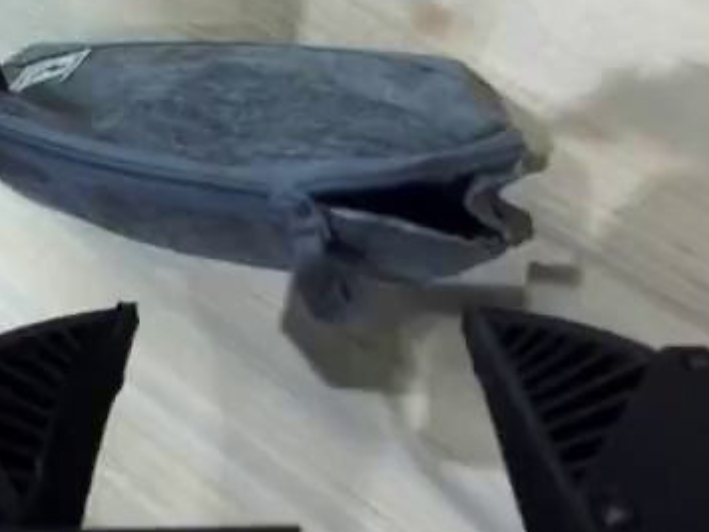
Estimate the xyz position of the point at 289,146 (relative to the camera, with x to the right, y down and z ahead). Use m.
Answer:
(-0.019, -0.035, 0.213)

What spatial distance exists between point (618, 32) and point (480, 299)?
4.20 inches

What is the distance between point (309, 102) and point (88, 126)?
2.81 inches

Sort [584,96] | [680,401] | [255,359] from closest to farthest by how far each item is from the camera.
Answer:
1. [680,401]
2. [584,96]
3. [255,359]

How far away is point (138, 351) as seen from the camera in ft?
1.137

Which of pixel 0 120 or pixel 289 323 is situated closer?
pixel 0 120

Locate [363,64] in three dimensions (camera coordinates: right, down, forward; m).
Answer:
(0.003, -0.067, 0.241)

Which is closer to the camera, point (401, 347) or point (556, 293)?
point (556, 293)

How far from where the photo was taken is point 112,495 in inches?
14.47

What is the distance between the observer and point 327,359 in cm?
31.5

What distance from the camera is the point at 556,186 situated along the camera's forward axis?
273mm

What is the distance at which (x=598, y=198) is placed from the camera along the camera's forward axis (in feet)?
0.883

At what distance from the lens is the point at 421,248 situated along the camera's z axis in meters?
0.224

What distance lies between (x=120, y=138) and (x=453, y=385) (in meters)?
0.162

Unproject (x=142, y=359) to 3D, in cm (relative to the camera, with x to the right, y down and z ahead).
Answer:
(-10.3, 4.6, 34.6)

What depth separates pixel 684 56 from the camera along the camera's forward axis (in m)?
0.253

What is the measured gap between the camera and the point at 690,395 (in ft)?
0.445

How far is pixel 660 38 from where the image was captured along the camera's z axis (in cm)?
25.4

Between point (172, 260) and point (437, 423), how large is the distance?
0.454 ft

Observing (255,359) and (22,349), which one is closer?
(22,349)

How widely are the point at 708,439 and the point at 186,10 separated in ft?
0.860

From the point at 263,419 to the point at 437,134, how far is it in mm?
171

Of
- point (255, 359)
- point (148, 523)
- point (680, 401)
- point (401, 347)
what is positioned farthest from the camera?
point (148, 523)
